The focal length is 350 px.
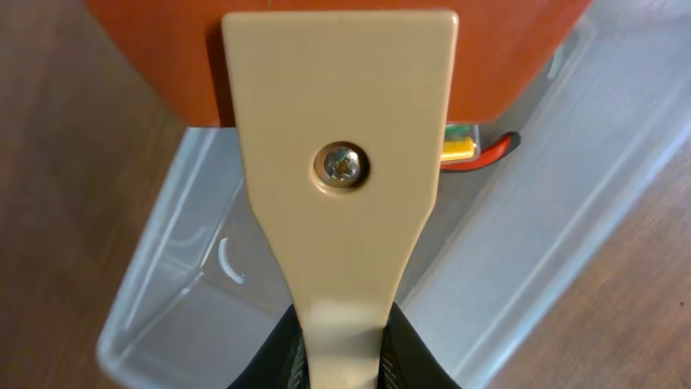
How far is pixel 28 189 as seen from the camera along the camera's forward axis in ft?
0.868

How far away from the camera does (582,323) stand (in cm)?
28.1

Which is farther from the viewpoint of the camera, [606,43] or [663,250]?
[663,250]

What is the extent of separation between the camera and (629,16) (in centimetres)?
22.4

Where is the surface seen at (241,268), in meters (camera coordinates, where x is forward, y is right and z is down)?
(0.275, -0.083, 0.057)

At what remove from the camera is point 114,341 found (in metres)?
0.183

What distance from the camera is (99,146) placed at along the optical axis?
10.03 inches

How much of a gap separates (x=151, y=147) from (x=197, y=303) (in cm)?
12.8

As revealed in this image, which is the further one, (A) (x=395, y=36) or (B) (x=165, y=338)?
(B) (x=165, y=338)

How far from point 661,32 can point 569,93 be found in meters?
0.065

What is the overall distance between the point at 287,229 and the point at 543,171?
24.2cm

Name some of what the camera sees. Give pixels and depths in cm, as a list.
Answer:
- scraper (341, 162): 5.9 cm

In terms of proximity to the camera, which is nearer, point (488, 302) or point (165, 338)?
point (165, 338)

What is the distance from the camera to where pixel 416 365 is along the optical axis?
0.061m

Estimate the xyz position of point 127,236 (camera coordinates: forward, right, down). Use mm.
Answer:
(272, -171, 32)

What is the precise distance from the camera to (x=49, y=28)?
0.235 m

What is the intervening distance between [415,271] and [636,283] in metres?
0.174

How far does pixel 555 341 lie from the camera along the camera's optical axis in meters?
0.286
